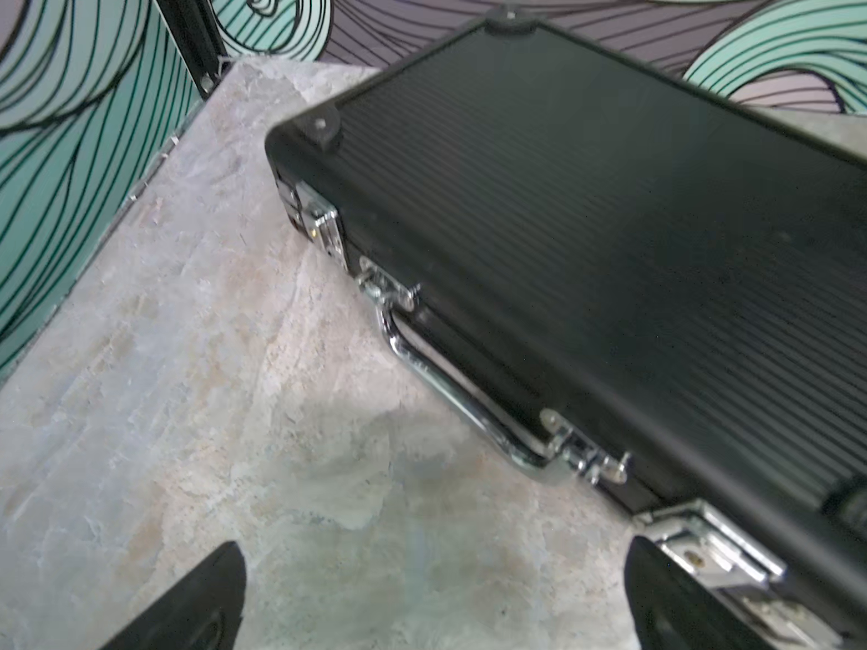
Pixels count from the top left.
1. I'm trying to aim at the black case at (675,275) — tell me the sideways and up/down shift. Reply in plain English.
I'd say 10.1 centimeters to the right and 4.0 centimeters up.
2. Estimate how far from the lens the black case at (675,275) is. Reply in plain English.
15.6 centimeters.
